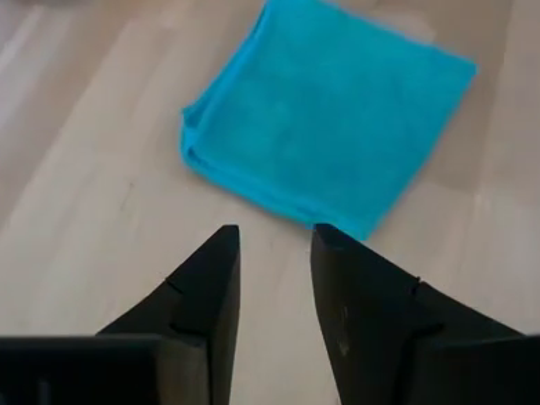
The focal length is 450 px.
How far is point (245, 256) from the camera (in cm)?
27.3
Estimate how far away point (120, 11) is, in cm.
37.9
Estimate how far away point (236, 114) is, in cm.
31.1
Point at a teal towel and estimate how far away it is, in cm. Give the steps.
Position in the image: (318, 118)
Edges: (227, 66), (424, 162)
Apparent size = sqrt((424 - 227)^2 + (162 - 66)^2) = 219 px
True size: about 14.8 cm
Distance = focal length * true size / apparent size = 450 * 14.8 / 219 = 30.4 cm
